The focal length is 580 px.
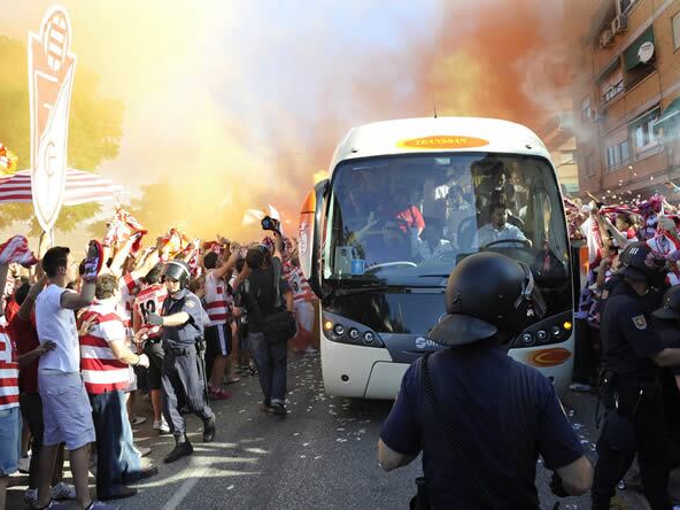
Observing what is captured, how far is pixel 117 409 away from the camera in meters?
4.38

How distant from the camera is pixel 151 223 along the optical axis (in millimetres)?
37953

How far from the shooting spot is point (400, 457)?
5.96 ft

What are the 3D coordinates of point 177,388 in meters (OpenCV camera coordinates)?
(-1.46, 1.20, 5.20)

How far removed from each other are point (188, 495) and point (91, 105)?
19220 millimetres

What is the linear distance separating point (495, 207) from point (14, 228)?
1944 centimetres

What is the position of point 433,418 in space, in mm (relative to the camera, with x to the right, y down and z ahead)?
(279, 488, 1717)

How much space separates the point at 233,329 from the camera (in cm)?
940

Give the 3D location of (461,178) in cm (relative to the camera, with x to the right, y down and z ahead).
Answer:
(116, -73, 552)

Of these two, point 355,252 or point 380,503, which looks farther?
point 355,252

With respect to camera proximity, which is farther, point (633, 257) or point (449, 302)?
point (633, 257)

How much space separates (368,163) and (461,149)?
0.91 metres

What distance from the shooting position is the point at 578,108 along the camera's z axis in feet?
98.2

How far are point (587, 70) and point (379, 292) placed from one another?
27.2m

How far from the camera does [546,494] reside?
12.6 ft

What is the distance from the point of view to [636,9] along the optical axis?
72.9 feet

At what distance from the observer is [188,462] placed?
488 centimetres

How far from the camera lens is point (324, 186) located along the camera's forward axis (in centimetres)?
580

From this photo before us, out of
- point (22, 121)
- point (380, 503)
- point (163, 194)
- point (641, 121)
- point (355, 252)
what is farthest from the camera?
point (163, 194)

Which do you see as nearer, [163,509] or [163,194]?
[163,509]

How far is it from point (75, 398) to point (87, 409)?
0.13 metres

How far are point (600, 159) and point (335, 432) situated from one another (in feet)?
85.3

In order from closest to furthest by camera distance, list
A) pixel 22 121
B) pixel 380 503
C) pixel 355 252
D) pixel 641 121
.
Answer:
pixel 380 503
pixel 355 252
pixel 22 121
pixel 641 121
